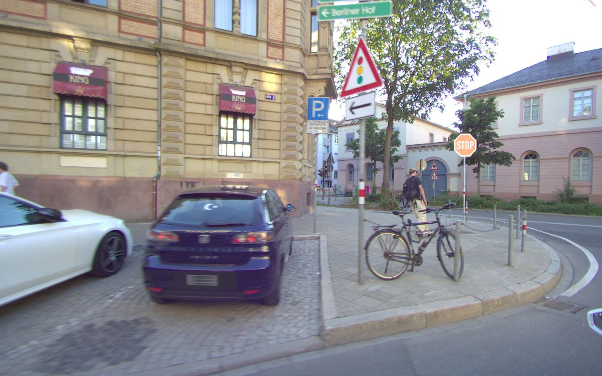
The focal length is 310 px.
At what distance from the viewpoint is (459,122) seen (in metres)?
23.1

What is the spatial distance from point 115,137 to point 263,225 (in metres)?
7.74

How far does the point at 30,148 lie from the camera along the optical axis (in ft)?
27.4

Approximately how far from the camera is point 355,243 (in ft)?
21.9

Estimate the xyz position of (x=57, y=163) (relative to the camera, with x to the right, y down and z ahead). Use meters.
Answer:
(-6.81, -0.71, 8.55)

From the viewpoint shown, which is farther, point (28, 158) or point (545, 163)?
point (545, 163)

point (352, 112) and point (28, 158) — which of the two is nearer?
point (352, 112)

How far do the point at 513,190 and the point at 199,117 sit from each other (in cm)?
2638

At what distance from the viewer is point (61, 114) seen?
8.63 m

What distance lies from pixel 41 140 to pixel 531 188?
30788 millimetres

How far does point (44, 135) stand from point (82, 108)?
1176 mm

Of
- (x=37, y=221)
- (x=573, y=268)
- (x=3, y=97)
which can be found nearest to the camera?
(x=37, y=221)

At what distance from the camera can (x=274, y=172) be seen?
11.0 metres

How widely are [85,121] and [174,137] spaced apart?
239 centimetres

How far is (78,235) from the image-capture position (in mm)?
4212

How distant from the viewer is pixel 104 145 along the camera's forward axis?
29.6ft

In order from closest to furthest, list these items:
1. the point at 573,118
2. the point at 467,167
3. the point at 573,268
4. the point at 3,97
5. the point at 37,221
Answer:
1. the point at 37,221
2. the point at 573,268
3. the point at 3,97
4. the point at 573,118
5. the point at 467,167

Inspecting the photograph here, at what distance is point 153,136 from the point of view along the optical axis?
948 cm

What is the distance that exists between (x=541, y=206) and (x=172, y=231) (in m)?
22.8

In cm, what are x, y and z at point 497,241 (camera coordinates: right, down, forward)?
(455, 116, 725)

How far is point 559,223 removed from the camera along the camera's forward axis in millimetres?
11725

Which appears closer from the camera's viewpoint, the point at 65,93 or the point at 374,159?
the point at 65,93

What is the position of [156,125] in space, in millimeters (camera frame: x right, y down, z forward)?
(-4497, -1909, 9469)
